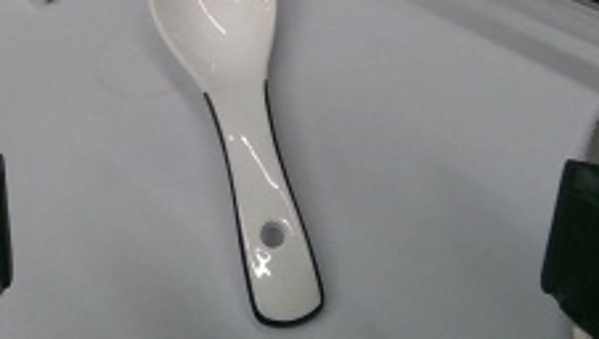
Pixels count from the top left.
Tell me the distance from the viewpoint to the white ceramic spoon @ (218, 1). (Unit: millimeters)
Approximately 193 millimeters.
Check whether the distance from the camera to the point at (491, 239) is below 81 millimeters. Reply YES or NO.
NO.
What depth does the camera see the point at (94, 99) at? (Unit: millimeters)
Approximately 180 millimeters.
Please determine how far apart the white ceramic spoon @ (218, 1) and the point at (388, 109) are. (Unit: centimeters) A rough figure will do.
Approximately 7 centimeters.
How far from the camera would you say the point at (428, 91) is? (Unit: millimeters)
Approximately 175 millimeters.
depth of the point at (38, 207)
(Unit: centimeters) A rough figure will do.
Approximately 16 centimeters.
